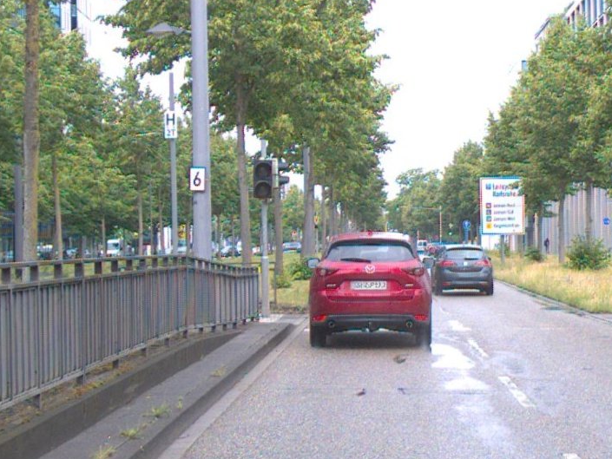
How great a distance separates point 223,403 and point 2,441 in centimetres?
518

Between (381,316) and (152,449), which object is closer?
(152,449)

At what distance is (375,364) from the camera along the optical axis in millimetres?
17788

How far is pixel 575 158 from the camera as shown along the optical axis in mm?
61867

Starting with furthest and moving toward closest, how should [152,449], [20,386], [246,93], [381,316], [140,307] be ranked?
1. [246,93]
2. [381,316]
3. [140,307]
4. [152,449]
5. [20,386]

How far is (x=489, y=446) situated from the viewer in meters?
10.6

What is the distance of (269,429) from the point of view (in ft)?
38.3

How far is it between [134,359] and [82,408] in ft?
10.5

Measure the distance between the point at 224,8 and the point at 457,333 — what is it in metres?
9.47

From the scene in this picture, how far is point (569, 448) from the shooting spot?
10392 millimetres

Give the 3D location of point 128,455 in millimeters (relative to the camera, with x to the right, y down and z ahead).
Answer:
(-1157, 1413, 9302)

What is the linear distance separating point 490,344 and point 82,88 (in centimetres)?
4241

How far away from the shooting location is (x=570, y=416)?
1225 centimetres

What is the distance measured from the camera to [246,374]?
53.4 feet

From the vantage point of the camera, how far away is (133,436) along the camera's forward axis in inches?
394

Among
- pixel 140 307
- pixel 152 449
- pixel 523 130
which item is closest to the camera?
pixel 152 449

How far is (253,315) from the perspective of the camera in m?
25.2

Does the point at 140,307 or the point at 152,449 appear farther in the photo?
the point at 140,307

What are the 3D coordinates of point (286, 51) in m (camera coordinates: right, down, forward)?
(-0.41, -3.52, 29.19)

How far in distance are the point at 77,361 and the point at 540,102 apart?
5177 cm

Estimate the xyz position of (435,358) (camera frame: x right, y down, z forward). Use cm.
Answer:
(174, 165, 1871)

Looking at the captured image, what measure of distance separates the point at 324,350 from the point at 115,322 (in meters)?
8.03
